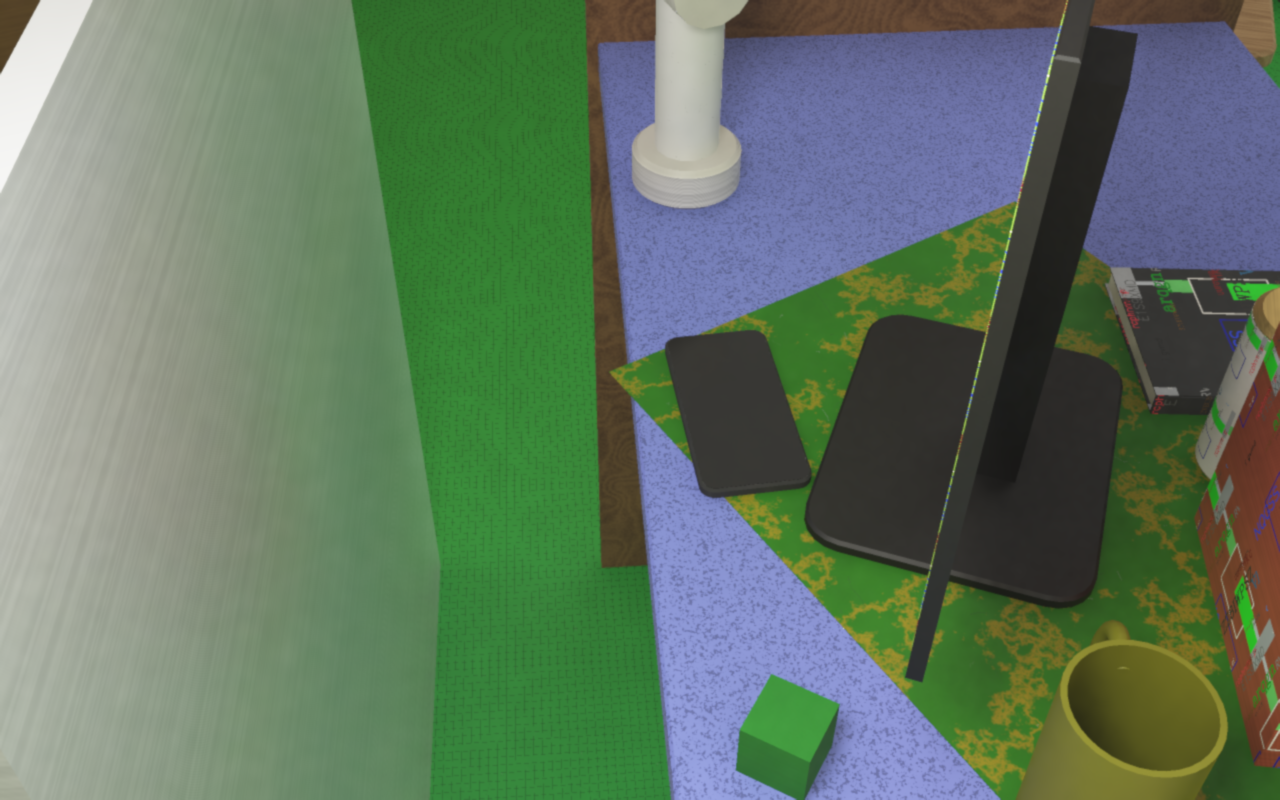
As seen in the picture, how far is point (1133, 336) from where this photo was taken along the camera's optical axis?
90.5 cm

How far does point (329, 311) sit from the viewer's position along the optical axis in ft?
3.297

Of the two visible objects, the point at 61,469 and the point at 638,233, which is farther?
the point at 638,233

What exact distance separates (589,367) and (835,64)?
901mm

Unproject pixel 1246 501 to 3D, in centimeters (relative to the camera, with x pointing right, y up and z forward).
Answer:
(32.7, -5.5, 71.7)

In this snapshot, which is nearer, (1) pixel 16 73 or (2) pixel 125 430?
(1) pixel 16 73

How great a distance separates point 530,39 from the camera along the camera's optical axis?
2.753m

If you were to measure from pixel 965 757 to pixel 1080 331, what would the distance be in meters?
0.363

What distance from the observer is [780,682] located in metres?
0.669

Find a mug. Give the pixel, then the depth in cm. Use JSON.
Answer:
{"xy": [1128, 723], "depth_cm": 63.7}

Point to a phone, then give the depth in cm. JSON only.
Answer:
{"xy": [736, 414], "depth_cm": 85.1}

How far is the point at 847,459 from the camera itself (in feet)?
2.689

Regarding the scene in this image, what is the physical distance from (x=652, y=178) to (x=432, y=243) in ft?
4.211

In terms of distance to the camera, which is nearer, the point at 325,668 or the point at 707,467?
the point at 707,467

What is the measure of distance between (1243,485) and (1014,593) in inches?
5.33

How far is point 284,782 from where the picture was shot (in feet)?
2.554

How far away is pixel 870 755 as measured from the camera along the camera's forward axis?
0.681 m

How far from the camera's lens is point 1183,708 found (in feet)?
1.982

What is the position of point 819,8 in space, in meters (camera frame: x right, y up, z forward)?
(0.163, 0.357, 1.211)
